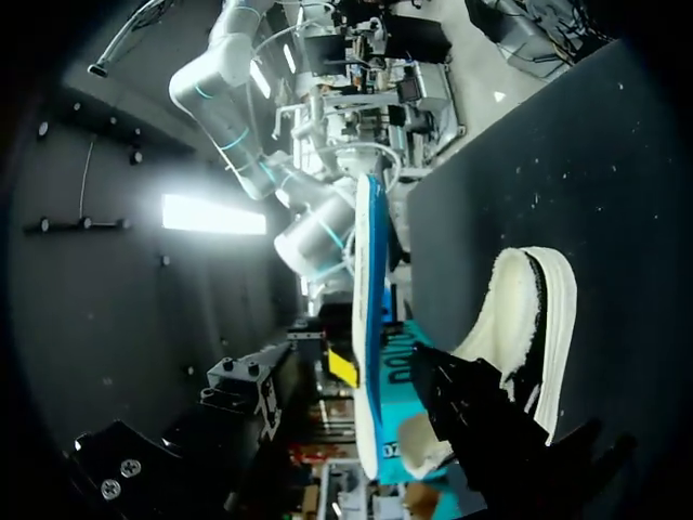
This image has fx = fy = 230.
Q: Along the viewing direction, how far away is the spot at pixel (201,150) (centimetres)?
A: Estimated at 234.2 centimetres.
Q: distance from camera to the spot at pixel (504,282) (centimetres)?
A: About 16.4 centimetres from the camera.
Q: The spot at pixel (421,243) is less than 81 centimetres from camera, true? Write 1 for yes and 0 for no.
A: 1
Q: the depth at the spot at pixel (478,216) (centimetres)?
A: Approximately 28.1 centimetres.
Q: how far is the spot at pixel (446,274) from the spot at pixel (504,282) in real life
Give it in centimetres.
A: About 26.4 centimetres, straight-line.
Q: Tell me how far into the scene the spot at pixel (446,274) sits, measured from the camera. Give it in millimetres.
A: About 423 millimetres.
